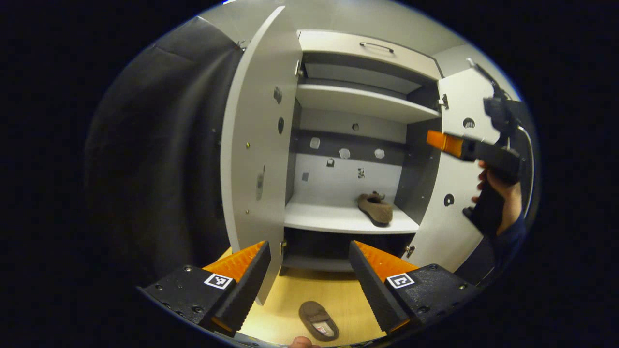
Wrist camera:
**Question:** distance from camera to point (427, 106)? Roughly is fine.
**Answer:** 0.41 metres.

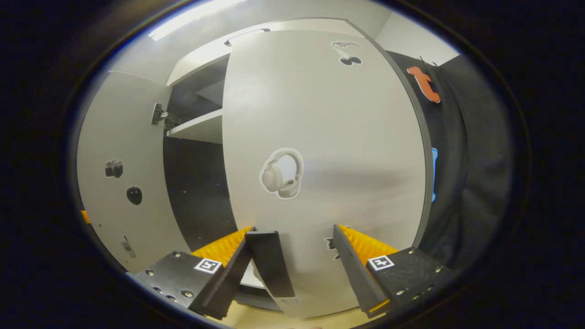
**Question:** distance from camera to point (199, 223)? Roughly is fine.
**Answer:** 0.32 metres.

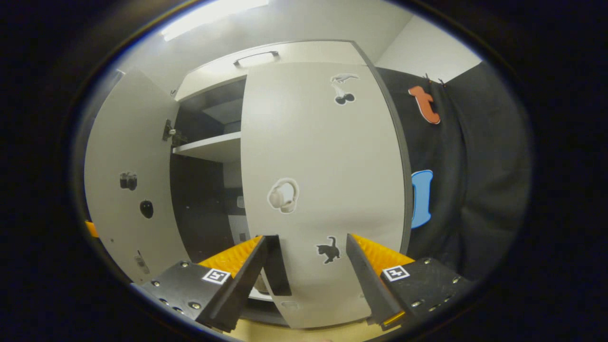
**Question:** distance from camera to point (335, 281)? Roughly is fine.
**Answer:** 0.19 metres.

